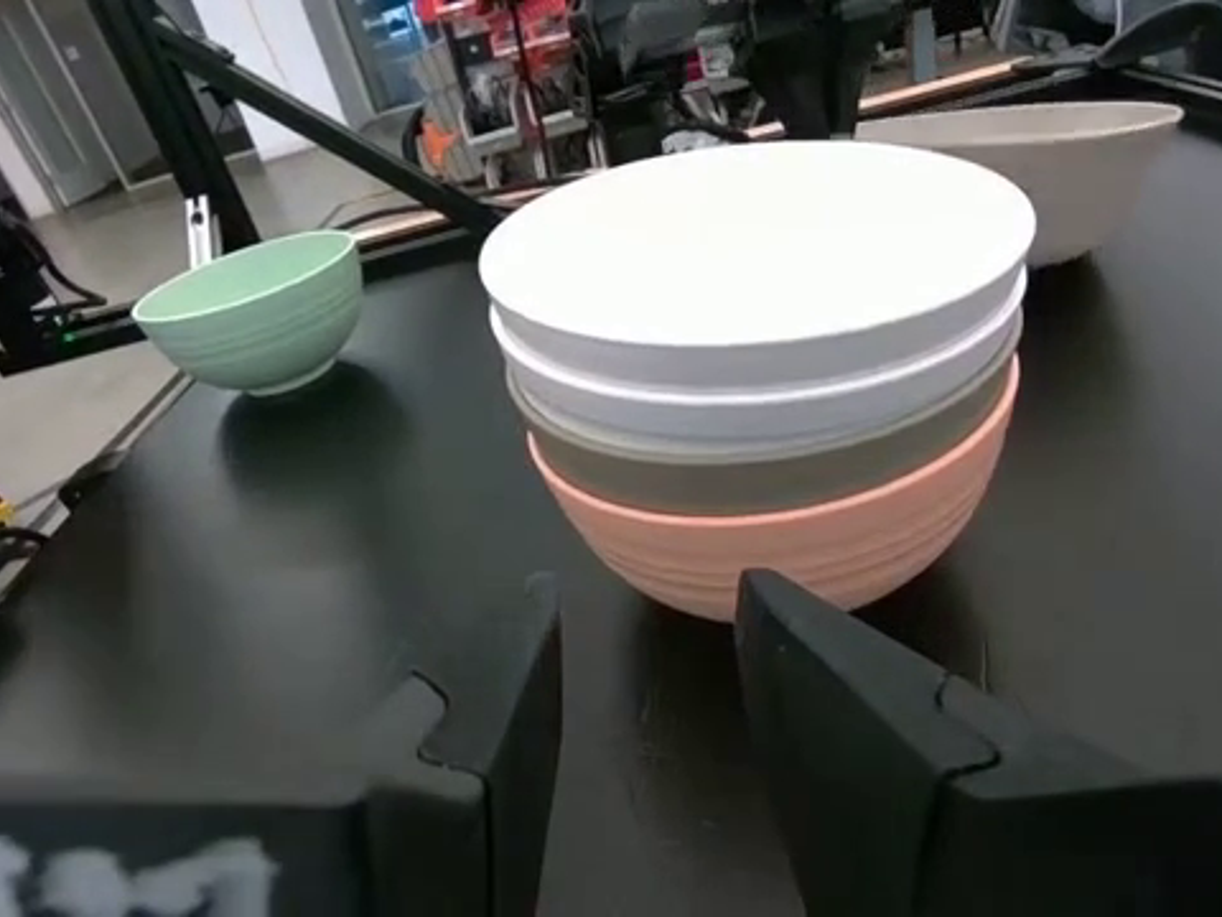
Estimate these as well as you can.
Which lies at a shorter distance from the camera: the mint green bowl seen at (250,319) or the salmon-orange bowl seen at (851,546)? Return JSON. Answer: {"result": "salmon-orange bowl"}
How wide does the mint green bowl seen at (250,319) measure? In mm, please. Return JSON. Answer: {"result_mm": 126}
